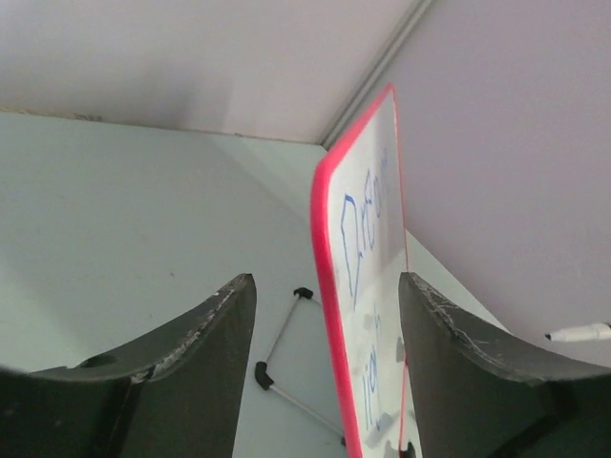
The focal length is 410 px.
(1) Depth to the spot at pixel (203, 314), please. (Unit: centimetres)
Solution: approx. 10.2 cm
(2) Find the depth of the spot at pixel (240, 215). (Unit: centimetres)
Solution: approx. 56.7 cm
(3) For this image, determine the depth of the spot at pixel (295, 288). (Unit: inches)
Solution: approx. 20.0 in
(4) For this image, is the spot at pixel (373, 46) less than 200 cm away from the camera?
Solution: yes
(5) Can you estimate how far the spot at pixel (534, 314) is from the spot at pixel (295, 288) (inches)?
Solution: approx. 21.3 in
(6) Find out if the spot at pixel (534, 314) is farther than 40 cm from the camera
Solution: yes
